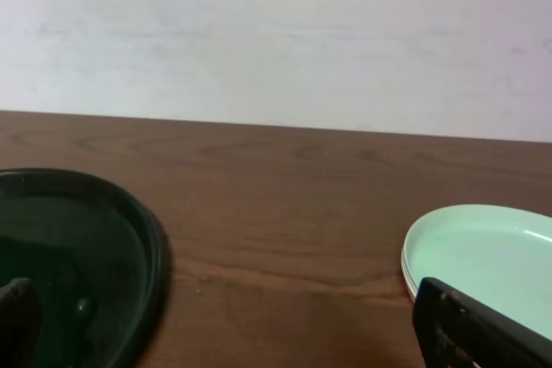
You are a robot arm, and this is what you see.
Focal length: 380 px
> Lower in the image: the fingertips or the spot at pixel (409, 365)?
In the image, the spot at pixel (409, 365) appears lower than the fingertips.
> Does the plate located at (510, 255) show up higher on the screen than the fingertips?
Yes.
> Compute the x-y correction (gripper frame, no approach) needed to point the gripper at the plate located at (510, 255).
It's 26.6 cm to the right and 14.2 cm down in the gripper's frame.
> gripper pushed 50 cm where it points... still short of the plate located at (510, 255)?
no
